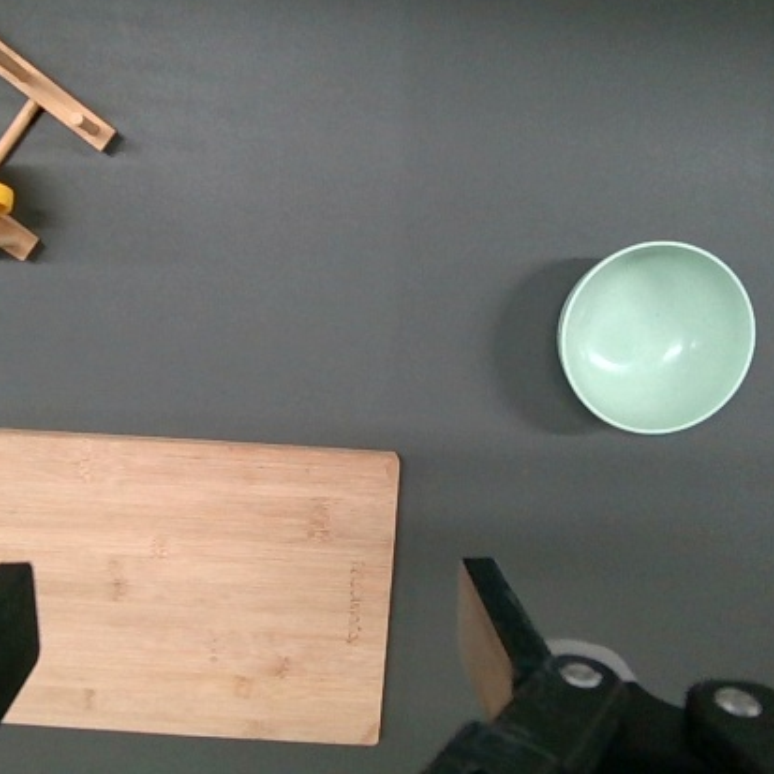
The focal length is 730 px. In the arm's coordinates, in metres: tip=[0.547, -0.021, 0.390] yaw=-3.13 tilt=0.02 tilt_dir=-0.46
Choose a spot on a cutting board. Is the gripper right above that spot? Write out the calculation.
Cutting board: at (212, 576)
Going straight down, the gripper lands at: (293, 372)
Error right in the image ≈ -0.066 m
Error up in the image ≈ -0.158 m
Image right, in the arm's axes = (cos(yaw), sin(yaw)) = (cos(-3.13), sin(-3.13)) = (-1.000, -0.012)
Image up, in the arm's axes = (-sin(yaw), cos(yaw)) = (0.012, -1.000)
Move = error right * image right + error up * image up = -0.066 * (-1.000, -0.012) + (-0.158) * (0.012, -1.000) = (0.064, 0.159) m
Target = tip + move = (0.547, -0.021) + (0.064, 0.159) = (0.611, 0.138) m
Length of the move = sqrt(0.064^2 + 0.159^2) = 0.171 m
Lined up (within 0.02 m)? 0.171 >= 0.02, so no
